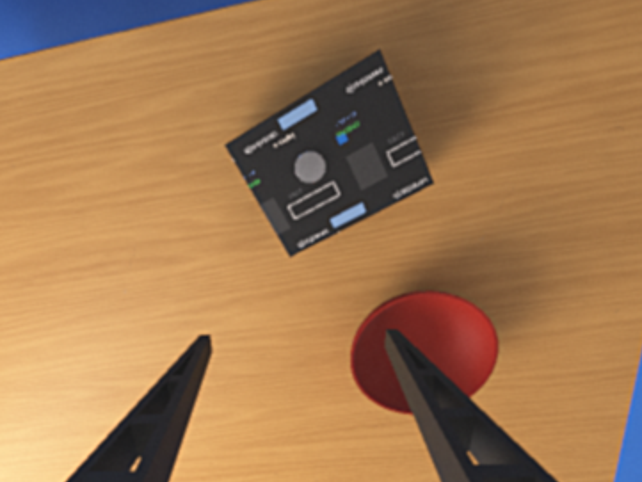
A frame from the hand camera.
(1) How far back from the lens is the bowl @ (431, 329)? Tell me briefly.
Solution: It's roughly 389 millimeters from the lens.
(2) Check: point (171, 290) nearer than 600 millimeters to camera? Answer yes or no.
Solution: Yes
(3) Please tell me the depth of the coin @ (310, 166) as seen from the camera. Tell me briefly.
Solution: Depth: 286 millimeters.
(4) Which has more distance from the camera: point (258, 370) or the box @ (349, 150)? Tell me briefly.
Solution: Point (258, 370) is deeper.
